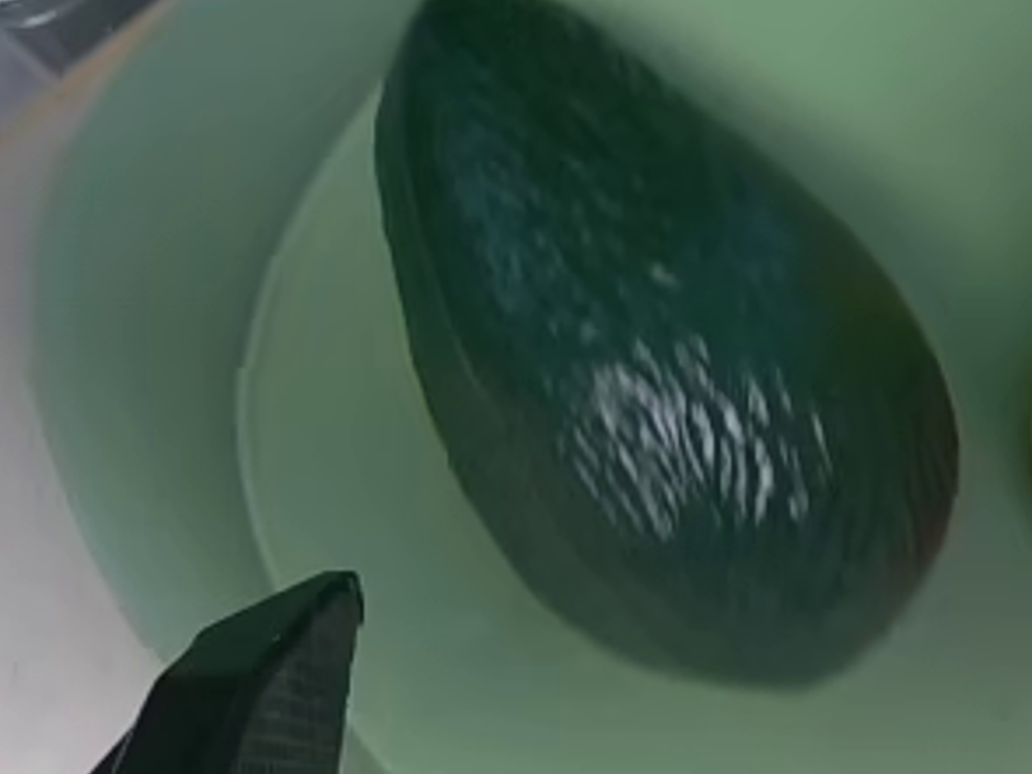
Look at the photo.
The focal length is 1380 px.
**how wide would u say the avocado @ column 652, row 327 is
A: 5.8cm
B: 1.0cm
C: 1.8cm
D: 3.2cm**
A

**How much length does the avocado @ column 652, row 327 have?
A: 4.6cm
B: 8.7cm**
B

